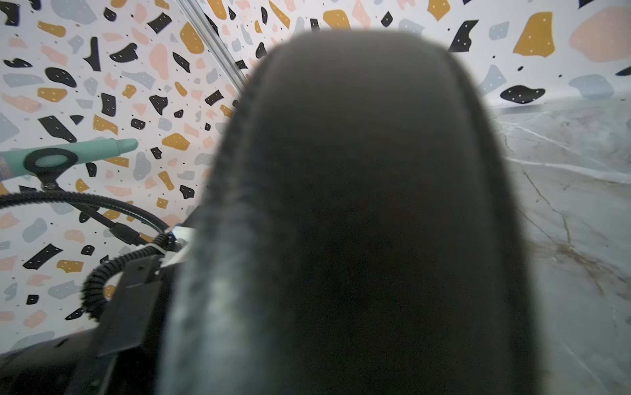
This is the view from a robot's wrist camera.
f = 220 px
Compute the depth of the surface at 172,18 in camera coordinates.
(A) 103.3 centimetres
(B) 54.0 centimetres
B
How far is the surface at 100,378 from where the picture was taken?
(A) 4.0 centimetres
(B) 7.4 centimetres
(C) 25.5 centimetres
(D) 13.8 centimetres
B
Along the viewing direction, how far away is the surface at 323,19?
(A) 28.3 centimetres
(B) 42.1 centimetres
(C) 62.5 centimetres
B
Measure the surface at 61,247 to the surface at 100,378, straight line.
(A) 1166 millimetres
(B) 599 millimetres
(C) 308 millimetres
B
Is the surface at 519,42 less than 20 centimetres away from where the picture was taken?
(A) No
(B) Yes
A
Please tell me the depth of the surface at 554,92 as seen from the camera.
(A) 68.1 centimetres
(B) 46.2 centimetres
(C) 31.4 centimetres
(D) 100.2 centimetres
C
